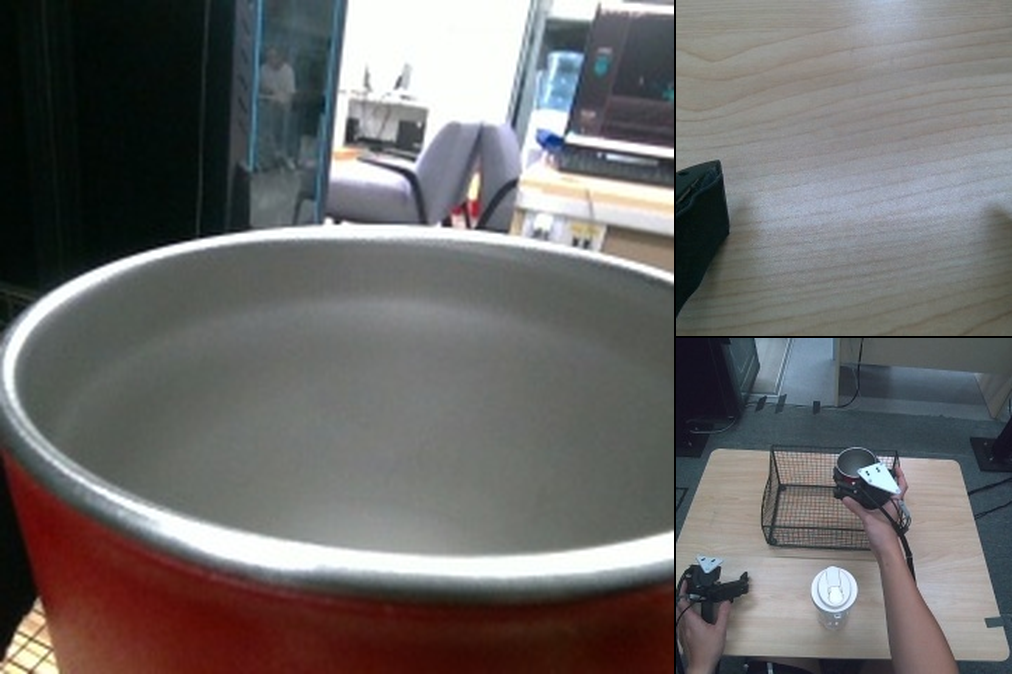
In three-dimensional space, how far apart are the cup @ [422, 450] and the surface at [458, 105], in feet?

14.9 feet

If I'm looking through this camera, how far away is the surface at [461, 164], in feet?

10.7 feet

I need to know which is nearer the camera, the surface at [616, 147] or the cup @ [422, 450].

The cup @ [422, 450]

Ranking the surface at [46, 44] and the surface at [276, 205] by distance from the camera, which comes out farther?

The surface at [276, 205]

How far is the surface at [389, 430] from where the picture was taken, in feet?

0.4 feet

